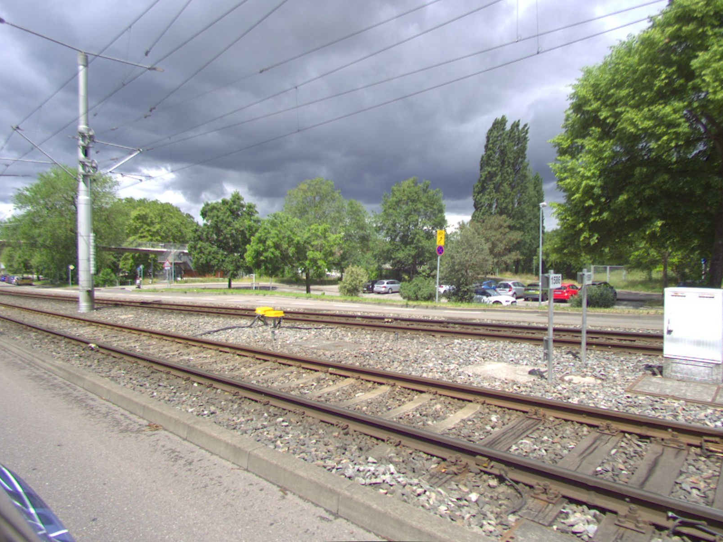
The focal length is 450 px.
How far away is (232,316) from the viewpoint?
49.2 feet

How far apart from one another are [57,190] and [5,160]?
5846cm

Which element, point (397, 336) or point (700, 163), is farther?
point (700, 163)

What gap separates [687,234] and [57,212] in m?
75.8

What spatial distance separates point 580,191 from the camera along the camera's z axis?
1470cm

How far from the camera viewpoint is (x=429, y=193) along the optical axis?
2128 inches

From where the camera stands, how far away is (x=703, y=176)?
1338 centimetres

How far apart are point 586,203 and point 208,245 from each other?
47.5 m

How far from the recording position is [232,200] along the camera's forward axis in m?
57.0

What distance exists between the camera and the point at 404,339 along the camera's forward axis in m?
9.35

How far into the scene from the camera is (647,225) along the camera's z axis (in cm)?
1369

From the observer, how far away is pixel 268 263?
124 feet

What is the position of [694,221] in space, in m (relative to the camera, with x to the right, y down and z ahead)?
(10.43, -1.51, 13.68)

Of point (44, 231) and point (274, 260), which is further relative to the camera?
point (44, 231)

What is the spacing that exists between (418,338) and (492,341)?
1522 mm

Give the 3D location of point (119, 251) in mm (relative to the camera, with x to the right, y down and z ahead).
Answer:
(-40630, -3198, 77460)

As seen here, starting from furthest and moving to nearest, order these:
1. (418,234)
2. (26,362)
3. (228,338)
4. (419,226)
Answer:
(419,226)
(418,234)
(228,338)
(26,362)

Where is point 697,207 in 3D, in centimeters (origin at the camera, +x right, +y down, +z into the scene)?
(1084, -199, 1412)

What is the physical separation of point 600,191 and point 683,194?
261cm

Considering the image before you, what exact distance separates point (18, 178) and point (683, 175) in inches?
1918

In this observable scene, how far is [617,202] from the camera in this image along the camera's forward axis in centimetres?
1407

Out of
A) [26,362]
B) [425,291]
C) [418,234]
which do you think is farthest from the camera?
[418,234]

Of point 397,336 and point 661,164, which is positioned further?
point 661,164
